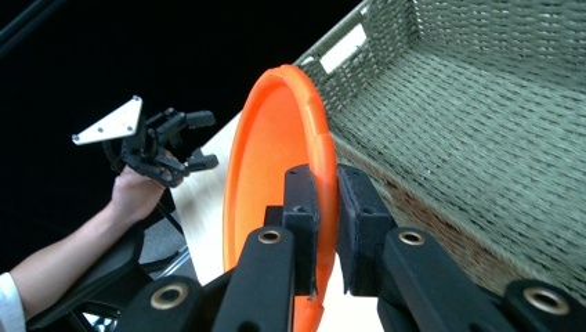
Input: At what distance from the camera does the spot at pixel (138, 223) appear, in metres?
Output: 0.524 m
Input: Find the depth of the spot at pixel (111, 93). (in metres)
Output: 1.027 m
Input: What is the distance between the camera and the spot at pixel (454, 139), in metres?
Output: 0.346 m
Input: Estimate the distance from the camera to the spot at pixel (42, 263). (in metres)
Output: 0.479 m
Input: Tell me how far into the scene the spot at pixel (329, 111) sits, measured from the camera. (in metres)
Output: 0.465 m
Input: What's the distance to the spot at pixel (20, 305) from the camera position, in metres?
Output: 0.463 m
